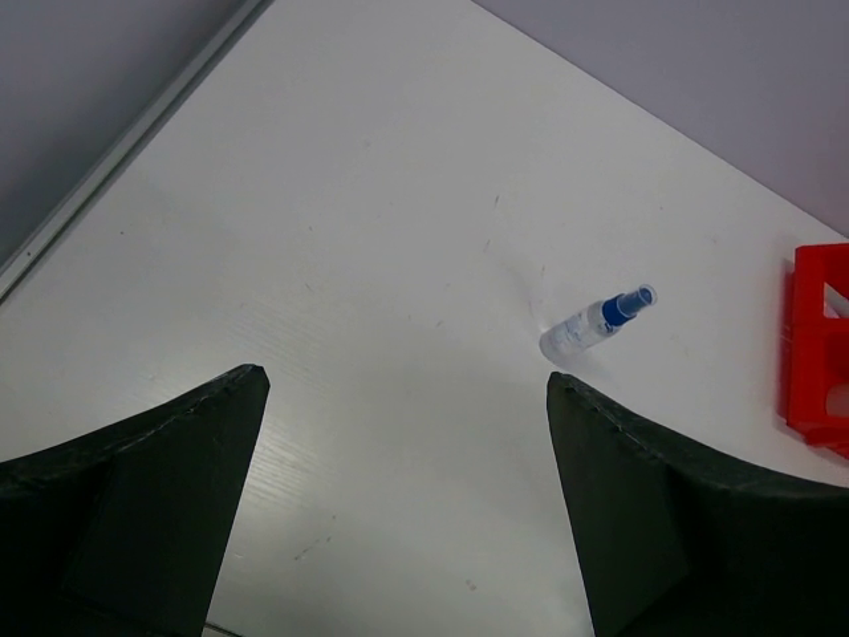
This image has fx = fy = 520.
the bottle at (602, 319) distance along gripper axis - 186 mm
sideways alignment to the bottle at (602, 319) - 147 mm to the right
